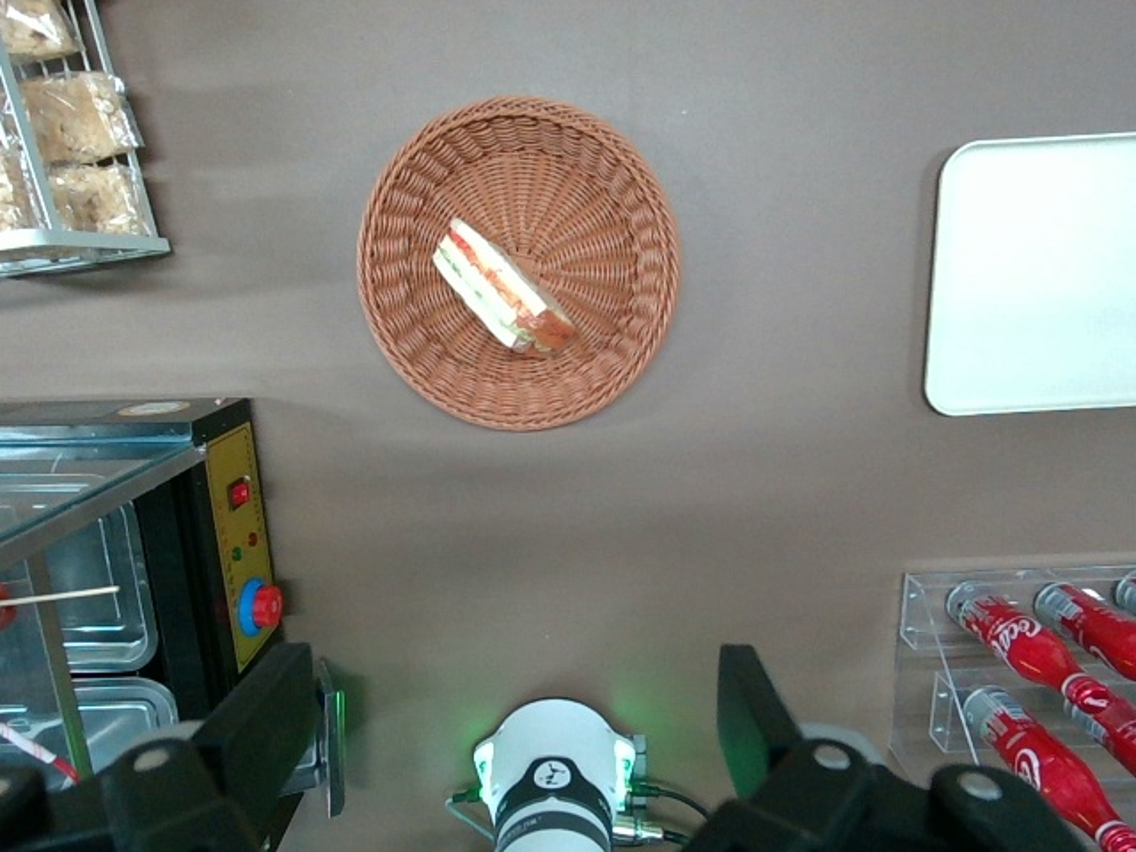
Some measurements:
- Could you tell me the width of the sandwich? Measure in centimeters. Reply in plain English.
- The sandwich measures 5.3 centimetres across.
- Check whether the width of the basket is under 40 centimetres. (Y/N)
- Y
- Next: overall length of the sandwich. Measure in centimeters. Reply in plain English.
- The length of the sandwich is about 14.7 centimetres.
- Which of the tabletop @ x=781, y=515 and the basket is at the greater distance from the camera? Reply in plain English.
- Of the tabletop and the basket, the one with the larger depth is the tabletop.
